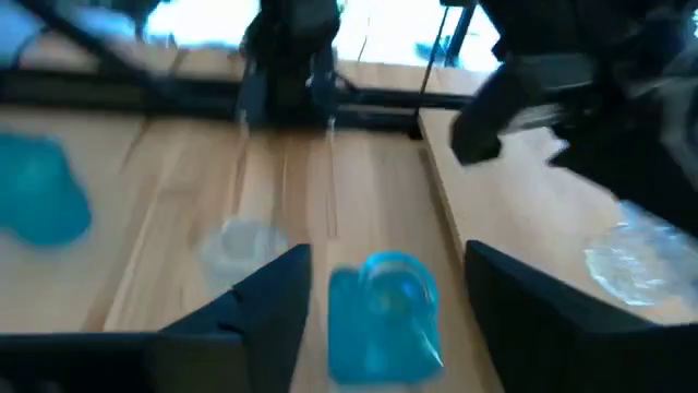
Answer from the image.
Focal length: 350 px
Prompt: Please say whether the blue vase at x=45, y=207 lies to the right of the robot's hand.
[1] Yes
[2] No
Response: 2

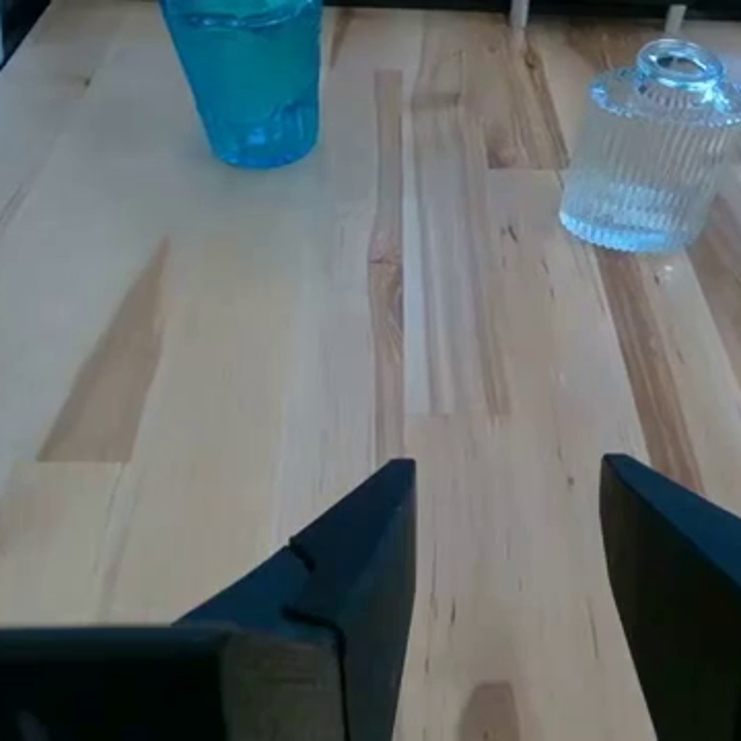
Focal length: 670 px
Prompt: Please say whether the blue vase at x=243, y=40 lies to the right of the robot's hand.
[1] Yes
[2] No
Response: 2

